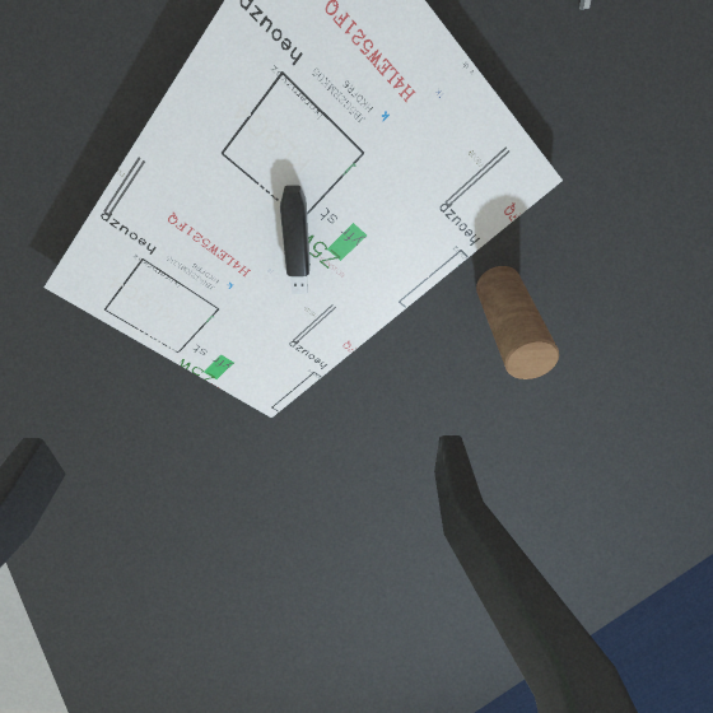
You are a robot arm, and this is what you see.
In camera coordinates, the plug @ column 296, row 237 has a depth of 8.7 inches.
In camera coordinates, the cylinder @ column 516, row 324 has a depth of 8.9 inches.
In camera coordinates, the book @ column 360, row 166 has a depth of 8.4 inches.
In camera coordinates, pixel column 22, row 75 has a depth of 8.0 inches.
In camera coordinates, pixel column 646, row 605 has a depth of 23.3 inches.
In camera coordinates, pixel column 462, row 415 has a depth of 13.6 inches.
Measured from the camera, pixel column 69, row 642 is 24.0 inches away.
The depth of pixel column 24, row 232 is 9.8 inches.
